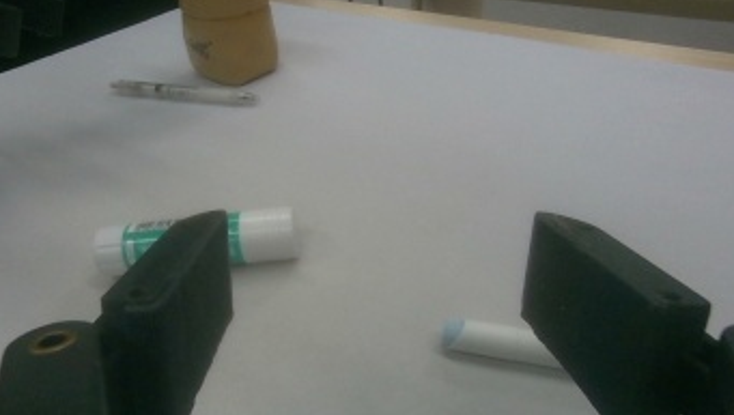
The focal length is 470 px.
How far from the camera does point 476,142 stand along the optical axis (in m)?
0.316

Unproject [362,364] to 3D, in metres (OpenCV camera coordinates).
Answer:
(-0.002, 0.063, 0.188)

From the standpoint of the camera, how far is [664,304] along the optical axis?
0.068m

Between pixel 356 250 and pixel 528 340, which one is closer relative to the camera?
pixel 528 340

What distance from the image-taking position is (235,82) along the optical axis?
1.310 ft

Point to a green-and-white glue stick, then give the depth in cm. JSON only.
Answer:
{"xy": [257, 235], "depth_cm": 21.9}

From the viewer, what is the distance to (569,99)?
356 mm

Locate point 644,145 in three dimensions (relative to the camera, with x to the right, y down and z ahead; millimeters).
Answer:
(174, -39, 305)

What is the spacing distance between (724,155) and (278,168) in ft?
0.888

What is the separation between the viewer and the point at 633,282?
7.4 cm

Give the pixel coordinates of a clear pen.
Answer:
(184, 91)

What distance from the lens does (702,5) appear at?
1.462 m

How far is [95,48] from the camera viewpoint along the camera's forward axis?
1.621 ft

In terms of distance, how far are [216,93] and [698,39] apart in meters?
1.703

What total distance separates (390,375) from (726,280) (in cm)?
15.7

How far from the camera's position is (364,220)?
0.257m

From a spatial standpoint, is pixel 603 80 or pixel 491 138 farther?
pixel 603 80

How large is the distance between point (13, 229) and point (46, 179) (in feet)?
0.166

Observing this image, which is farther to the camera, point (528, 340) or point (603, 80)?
point (603, 80)
